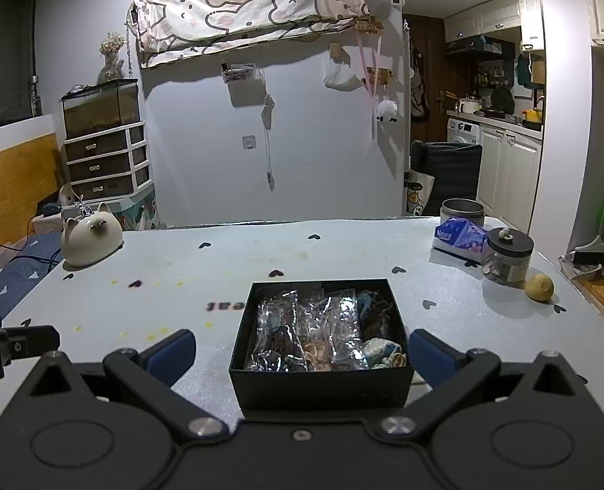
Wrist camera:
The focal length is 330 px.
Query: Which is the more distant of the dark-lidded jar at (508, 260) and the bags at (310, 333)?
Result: the dark-lidded jar
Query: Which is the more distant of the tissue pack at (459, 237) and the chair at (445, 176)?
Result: the chair
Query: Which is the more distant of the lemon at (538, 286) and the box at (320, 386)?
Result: the lemon
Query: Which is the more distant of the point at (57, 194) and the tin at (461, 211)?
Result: the point at (57, 194)
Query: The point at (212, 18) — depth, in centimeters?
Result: 106.8 cm
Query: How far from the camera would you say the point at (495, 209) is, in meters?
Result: 2.347 m
